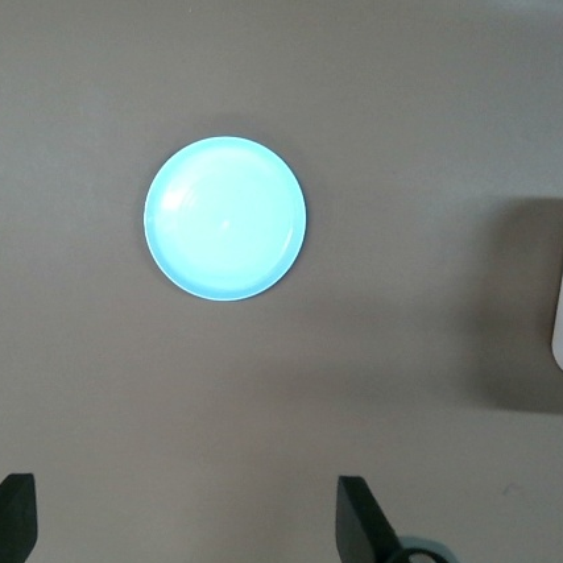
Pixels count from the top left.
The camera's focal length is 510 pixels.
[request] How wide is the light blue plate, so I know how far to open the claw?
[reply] I'd say 18.8 centimeters.
